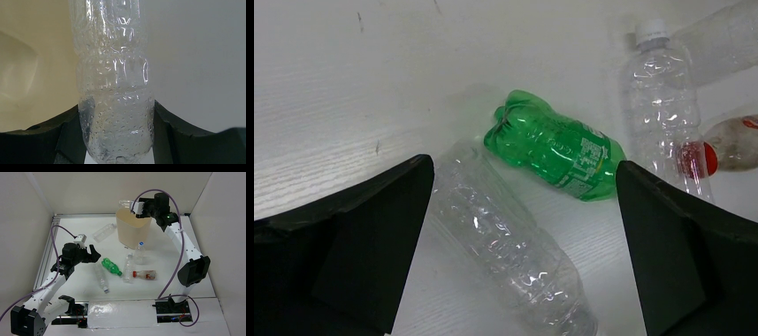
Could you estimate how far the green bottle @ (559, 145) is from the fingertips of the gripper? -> 5in
